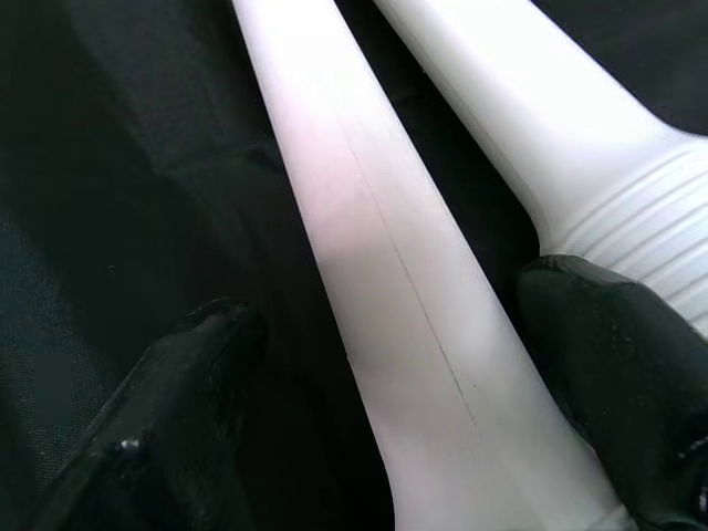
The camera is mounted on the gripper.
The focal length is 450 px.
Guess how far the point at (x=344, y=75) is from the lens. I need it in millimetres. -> The point at (x=344, y=75) sits about 120 millimetres away.
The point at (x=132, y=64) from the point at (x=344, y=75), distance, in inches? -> Somewhere around 3 inches.
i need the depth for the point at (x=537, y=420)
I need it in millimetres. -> I'd say 79 millimetres.
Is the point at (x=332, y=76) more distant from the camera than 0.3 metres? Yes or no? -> No.
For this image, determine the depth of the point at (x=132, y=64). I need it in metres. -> The camera is 0.15 metres from the point at (x=132, y=64).
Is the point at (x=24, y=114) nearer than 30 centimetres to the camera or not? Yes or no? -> Yes.
